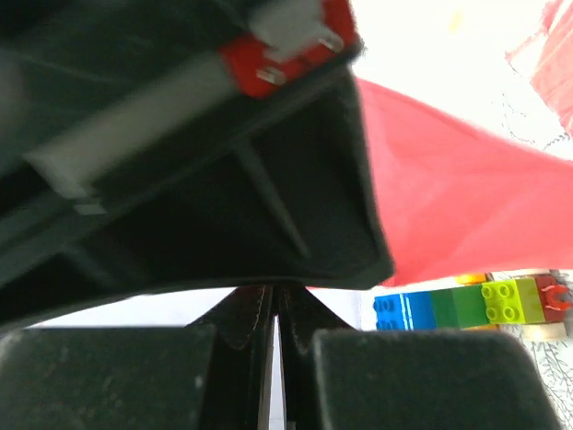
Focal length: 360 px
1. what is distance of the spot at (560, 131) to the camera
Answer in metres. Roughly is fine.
Estimated at 0.28 m.
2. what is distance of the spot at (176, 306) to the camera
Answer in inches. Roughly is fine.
Somewhere near 21 in.
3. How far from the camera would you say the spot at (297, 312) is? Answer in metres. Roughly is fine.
Close to 0.09 m.
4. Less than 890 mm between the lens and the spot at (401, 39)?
Yes
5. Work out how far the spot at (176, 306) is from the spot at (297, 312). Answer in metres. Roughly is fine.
It's about 0.49 m.
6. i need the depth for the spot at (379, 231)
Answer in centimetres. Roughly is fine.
Its depth is about 10 cm.
